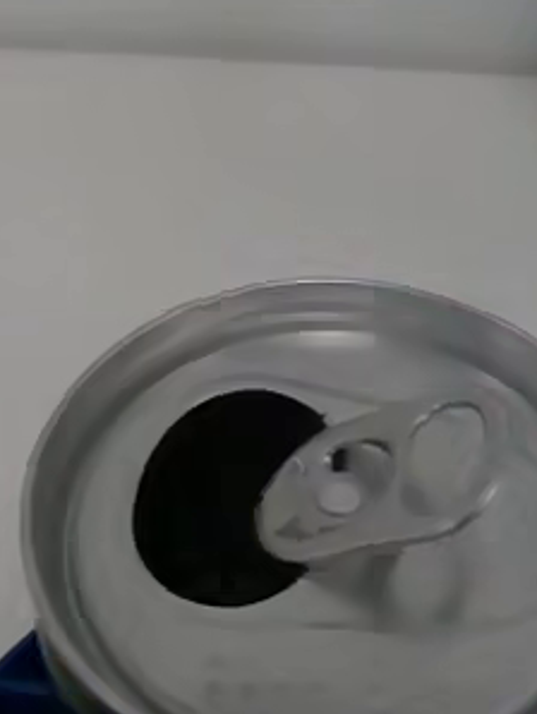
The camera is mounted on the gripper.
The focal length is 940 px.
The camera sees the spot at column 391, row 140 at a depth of 32.0 cm.
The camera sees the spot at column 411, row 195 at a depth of 29.6 cm.
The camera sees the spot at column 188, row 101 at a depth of 33.8 cm.
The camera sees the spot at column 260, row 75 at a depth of 35.2 cm.
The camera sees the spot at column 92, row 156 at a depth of 31.2 cm.
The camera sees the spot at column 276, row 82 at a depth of 34.9 cm.
